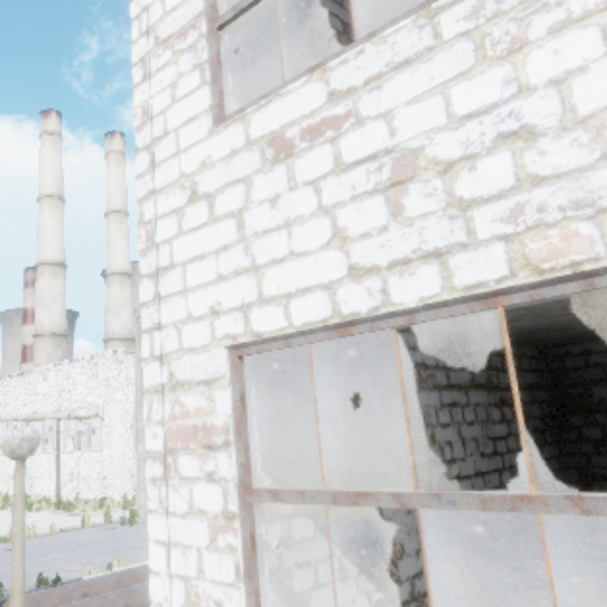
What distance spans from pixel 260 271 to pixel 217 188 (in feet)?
2.98

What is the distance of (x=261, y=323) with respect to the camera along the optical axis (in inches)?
182

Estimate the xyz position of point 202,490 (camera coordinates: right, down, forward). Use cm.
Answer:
(-82, 145, 486)

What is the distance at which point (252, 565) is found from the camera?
178 inches

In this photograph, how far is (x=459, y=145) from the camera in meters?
3.73

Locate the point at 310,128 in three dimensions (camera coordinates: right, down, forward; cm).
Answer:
(3, -128, 448)

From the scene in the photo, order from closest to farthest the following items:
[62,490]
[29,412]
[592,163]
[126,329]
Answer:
[592,163]
[62,490]
[29,412]
[126,329]

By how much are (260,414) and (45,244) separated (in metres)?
50.5

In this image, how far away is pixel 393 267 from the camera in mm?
3946

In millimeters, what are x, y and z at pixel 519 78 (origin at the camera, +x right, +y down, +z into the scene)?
(1174, -1261, 3541)

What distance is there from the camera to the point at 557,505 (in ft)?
10.8

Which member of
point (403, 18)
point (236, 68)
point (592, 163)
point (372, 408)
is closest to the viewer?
point (592, 163)

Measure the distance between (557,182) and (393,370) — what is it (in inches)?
199

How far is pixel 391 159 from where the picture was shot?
13.2 ft

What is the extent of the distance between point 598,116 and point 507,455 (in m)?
7.94

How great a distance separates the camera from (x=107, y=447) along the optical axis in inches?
1247

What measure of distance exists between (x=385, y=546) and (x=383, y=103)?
17.1 ft

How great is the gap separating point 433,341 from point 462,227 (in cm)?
568

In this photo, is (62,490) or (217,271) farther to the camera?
(62,490)

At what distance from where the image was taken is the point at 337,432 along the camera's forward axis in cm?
705

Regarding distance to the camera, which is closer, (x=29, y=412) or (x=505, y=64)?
(x=505, y=64)

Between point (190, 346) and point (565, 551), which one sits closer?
point (190, 346)

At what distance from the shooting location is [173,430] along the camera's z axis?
16.9 feet
